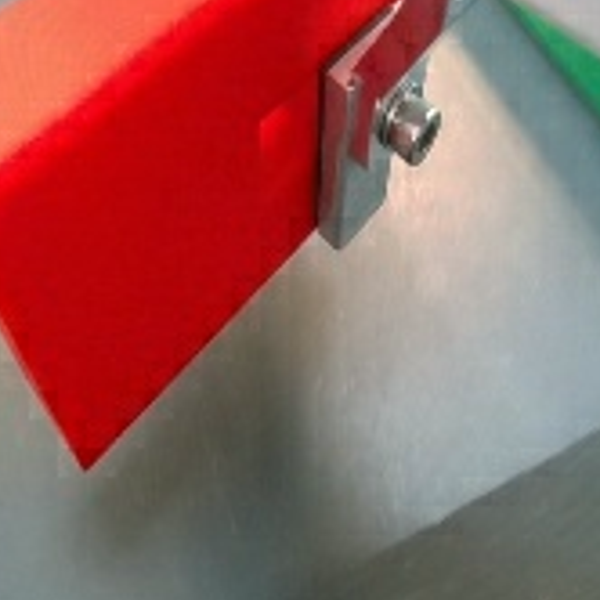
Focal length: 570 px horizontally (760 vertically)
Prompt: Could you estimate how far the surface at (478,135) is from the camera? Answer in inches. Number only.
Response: 9

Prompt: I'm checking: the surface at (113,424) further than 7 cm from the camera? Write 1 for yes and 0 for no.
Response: 1

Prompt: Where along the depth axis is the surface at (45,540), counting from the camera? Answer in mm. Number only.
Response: 150

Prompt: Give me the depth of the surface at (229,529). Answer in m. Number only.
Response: 0.16

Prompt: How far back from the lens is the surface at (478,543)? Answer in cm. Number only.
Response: 14

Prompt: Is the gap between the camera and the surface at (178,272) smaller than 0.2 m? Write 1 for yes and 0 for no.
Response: 1

